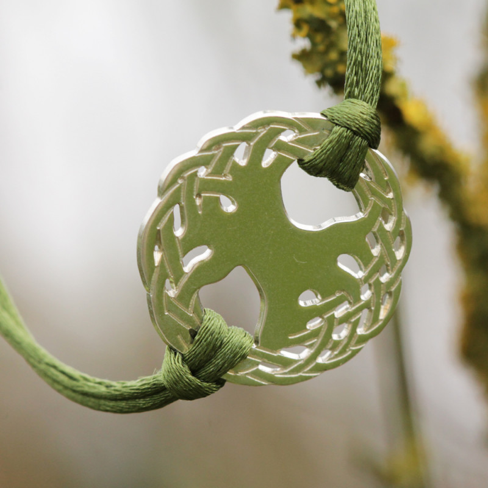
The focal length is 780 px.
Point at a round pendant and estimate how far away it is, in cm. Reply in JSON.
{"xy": [273, 249], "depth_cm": 5.6}
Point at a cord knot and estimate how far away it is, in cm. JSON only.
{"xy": [346, 143], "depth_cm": 5.5}
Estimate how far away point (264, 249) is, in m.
0.056
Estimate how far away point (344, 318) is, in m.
0.059
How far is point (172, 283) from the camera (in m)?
0.054
